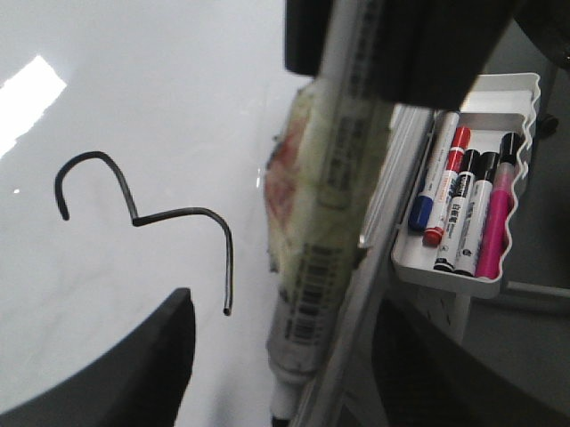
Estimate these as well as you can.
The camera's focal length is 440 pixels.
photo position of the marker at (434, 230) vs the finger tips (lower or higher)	Higher
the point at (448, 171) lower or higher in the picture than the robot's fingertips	Higher
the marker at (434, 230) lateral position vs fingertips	Right 5.4 in
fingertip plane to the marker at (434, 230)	10.1 in
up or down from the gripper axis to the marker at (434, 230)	Down
